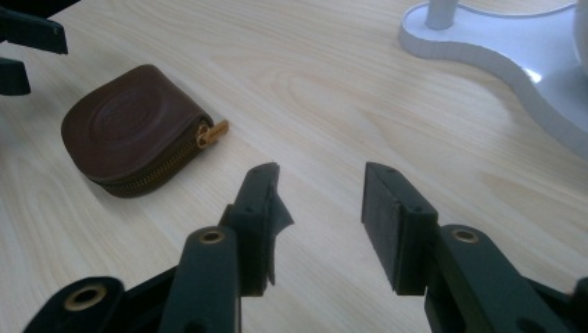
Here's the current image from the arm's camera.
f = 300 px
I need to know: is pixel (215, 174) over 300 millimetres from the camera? no
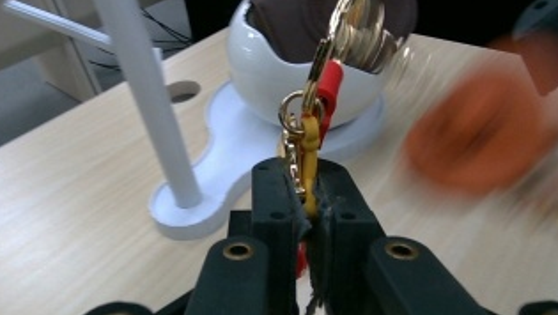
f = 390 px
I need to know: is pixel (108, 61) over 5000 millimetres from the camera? no
